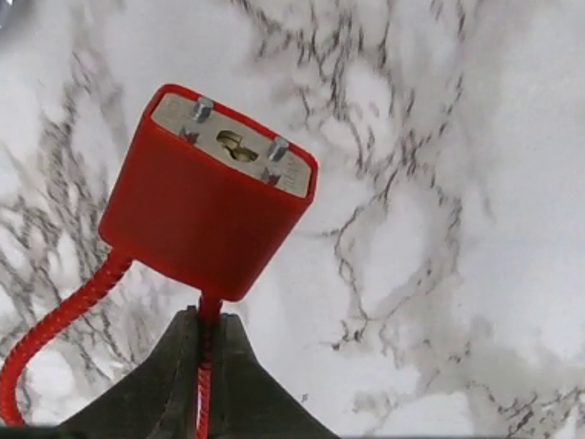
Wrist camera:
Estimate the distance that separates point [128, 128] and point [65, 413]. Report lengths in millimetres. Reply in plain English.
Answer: ~156 mm
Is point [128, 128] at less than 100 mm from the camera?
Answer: Nope
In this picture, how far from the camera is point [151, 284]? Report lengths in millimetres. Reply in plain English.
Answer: 231 mm from the camera.
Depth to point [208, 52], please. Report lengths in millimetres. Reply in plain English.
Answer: Depth: 184 mm.
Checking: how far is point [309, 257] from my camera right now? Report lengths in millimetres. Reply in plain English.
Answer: It's roughly 219 mm from the lens.
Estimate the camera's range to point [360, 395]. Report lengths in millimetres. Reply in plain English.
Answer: About 253 mm from the camera.
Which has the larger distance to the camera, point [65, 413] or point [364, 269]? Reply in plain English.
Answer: Probably point [65, 413].
